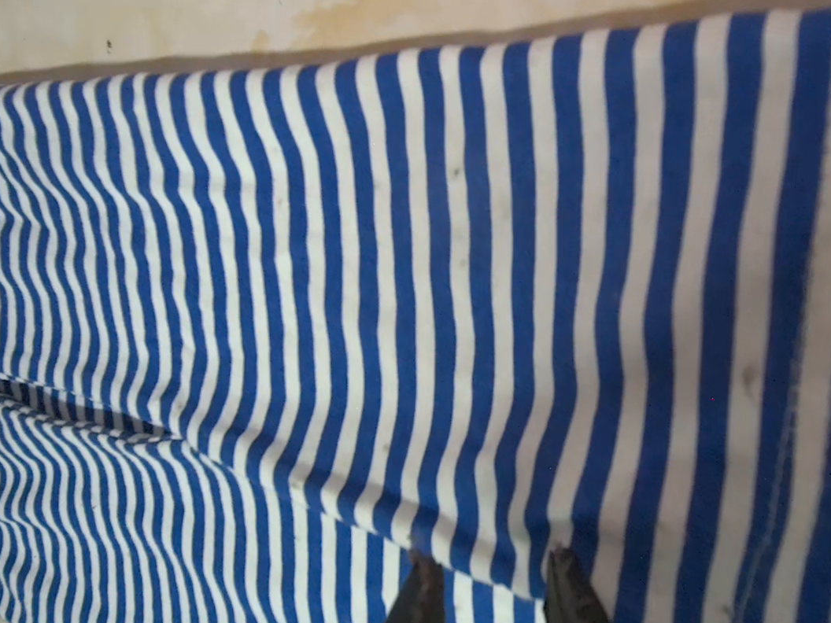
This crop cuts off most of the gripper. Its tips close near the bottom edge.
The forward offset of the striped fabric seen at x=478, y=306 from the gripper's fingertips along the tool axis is 0.040 metres.
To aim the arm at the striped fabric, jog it 0.002 metres to the left and 0.030 metres up.
